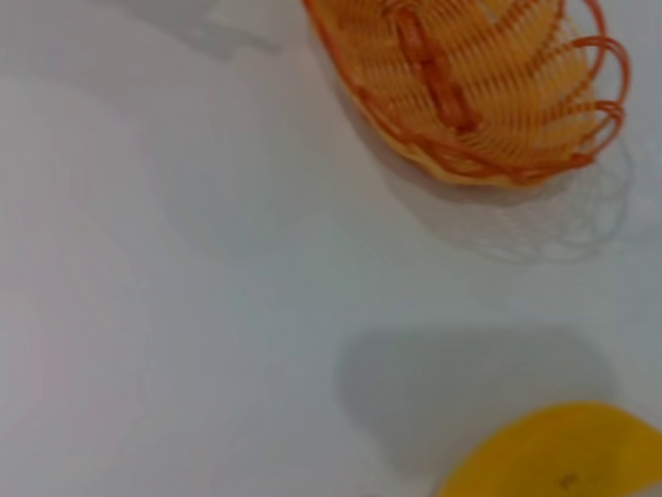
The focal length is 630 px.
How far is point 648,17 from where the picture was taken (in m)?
0.35

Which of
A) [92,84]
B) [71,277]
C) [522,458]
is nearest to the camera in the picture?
[522,458]

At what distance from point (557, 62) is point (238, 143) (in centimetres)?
15.6

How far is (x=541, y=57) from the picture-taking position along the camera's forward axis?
308mm

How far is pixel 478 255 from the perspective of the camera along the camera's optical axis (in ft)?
0.89

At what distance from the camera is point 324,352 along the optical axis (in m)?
0.24

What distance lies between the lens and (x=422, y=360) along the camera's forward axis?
24.6 centimetres

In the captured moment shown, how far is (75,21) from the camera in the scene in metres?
0.31

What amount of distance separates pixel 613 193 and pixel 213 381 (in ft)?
0.64

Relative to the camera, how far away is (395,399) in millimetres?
238

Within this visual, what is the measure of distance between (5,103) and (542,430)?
0.860 ft

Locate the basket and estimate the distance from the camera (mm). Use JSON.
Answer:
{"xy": [477, 87], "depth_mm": 310}

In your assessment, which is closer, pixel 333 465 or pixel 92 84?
pixel 333 465

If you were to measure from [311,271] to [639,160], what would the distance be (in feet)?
0.55

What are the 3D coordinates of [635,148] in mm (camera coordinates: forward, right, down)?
(304, 146, -48)

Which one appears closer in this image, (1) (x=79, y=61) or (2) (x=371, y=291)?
(2) (x=371, y=291)

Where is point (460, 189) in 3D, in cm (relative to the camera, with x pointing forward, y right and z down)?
(28.5, 5.9, -2.7)

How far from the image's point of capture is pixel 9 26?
1.012 ft

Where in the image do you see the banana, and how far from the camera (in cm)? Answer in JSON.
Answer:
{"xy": [561, 458], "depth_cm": 21.6}
